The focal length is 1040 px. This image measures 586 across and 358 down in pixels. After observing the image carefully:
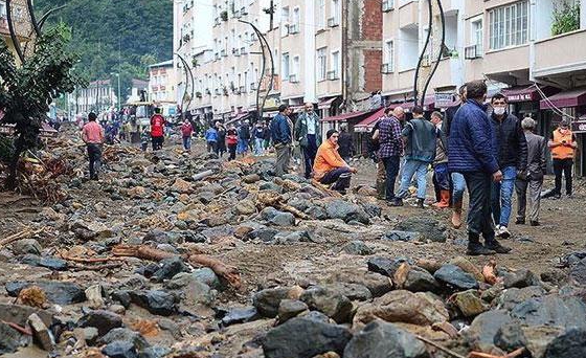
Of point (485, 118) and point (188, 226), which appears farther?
point (188, 226)

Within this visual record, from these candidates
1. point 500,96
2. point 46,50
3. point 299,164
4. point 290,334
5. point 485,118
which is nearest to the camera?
point 290,334

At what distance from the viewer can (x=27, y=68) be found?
805 inches

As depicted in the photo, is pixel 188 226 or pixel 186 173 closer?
pixel 188 226

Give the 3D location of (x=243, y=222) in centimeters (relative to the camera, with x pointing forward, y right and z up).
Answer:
(1452, -69, -60)

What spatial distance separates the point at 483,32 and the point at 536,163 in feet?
70.4

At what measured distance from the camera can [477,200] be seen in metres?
10.8

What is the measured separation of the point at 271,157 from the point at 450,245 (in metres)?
27.9

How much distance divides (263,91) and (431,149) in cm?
5060

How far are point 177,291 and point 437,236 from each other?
15.2ft

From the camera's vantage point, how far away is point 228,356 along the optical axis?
680 cm

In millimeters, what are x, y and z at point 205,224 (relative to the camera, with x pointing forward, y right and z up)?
(14593, -1220, -636)

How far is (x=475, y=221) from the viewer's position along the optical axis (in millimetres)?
10801

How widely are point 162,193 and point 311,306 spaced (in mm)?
14942

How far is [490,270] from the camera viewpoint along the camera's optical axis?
30.2ft

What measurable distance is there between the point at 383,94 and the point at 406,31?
3641 millimetres

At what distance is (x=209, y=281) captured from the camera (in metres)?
9.17

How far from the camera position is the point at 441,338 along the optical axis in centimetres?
658

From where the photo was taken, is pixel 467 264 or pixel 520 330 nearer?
pixel 520 330

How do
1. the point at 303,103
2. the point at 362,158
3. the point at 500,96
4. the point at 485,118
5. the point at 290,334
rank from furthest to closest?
the point at 303,103 > the point at 362,158 > the point at 500,96 > the point at 485,118 > the point at 290,334

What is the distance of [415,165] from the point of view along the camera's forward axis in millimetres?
17064

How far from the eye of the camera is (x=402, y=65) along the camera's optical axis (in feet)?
148

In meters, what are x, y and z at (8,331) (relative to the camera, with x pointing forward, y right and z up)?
(7.35, -1.99, -1.07)
